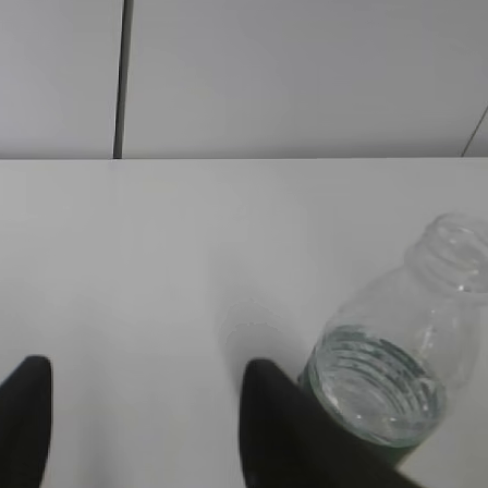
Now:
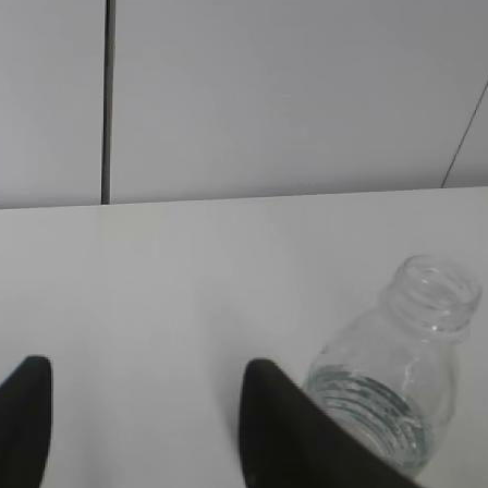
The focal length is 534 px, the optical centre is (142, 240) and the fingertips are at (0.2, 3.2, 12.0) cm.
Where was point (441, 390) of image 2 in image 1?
[460, 354]
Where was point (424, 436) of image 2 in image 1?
[437, 398]
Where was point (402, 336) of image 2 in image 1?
[426, 295]
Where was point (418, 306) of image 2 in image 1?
[446, 265]
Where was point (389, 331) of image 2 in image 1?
[411, 292]
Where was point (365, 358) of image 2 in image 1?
[382, 321]
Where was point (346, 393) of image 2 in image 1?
[359, 354]
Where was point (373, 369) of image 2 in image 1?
[389, 332]
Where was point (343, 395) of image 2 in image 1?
[355, 356]
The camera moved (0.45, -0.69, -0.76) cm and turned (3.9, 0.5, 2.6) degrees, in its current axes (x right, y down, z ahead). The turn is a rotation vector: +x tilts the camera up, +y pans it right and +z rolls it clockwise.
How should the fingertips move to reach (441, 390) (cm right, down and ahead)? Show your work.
Same point in image 1: (460, 354)
Lens distortion: small
Without the rotation = (460, 354) rotated by (-3.9, -0.5, -2.6) degrees = (464, 377)
Disparity in x = 464 − 441 = 23 px
Pixels from centre = 464 − 142 = 322 px
Depth = (focal length × move right − pixels from centre × move ahead) / disparity = (534 × 0.45 − 322 × (-0.76)) / 23 = (240.3 − (-244.72)) / 23 = 485.02 / 23 = 21.1 cm
Right of the camera = (x − centre x) × depth / focal length = (441 − 142) × 21.1 / 534 = 11.8 cm
Down from the camera = (y − centre y) × depth / focal length = (390 − 240) × 21.1 / 534 = 5.9 cm
Offset = (right, down, depth) − fingertips = (11.8, 5.9, 21.1) − (0.2, 3.2, 12.0) = (11.6, 2.7, 9.1) cm
Is that point where the fingertips would close? no
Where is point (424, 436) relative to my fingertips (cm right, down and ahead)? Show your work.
Same point in image 1: (437, 398)
Lens distortion: small
Without the rotation = (437, 398) rotated by (-3.9, -0.5, -2.6) degrees = (445, 424)
Disparity in x = 445 − 424 = 21 px
Pixels from centre = 445 − 142 = 303 px
Depth = (focal length × move right − pixels from centre × move ahead) / disparity = (534 × 0.45 − 303 × (-0.76)) / 21 = (240.3 − (-230.28)) / 21 = 470.58 / 21 = 22.4 cm
Right of the camera ≈ 11.7 cm
Down from the camera ≈ 8.1 cm
Offset = (right, down, depth) − fingertips = (11.7, 8.1, 22.4) − (0.2, 3.2, 12.0) = (11.5, 4.9, 10.4) cm
Is that point where the fingertips would close? no
